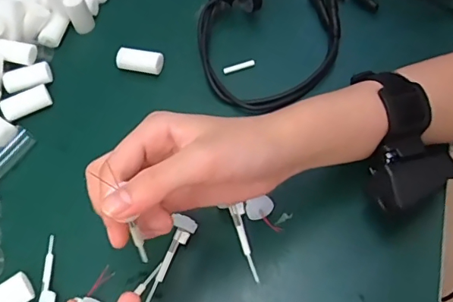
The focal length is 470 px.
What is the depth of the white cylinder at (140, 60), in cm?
45.5
